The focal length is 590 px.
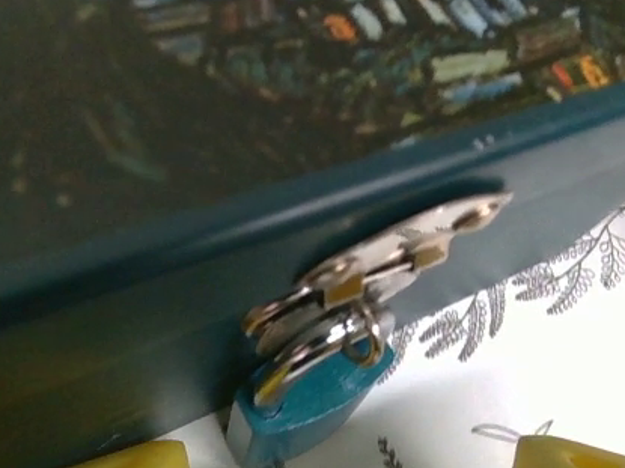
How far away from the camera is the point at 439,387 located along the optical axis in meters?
0.114

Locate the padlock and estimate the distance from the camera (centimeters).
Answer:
[303, 407], 8.8 centimeters

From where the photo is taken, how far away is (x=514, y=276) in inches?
5.14

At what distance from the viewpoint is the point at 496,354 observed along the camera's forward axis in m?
0.120

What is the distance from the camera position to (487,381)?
117 millimetres

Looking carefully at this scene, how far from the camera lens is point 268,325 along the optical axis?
72 mm

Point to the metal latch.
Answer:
(381, 256)

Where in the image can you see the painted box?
(306, 38)

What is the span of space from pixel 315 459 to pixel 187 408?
0.027 meters

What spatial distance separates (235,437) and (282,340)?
0.083 ft

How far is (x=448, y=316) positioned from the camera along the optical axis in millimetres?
122

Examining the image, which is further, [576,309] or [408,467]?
[576,309]

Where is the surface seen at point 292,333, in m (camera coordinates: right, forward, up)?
(-0.003, 0.078, -0.013)

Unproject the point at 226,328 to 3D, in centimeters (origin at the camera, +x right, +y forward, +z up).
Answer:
(-1.0, 6.8, -1.1)

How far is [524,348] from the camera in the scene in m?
0.122

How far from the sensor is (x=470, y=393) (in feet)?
0.377
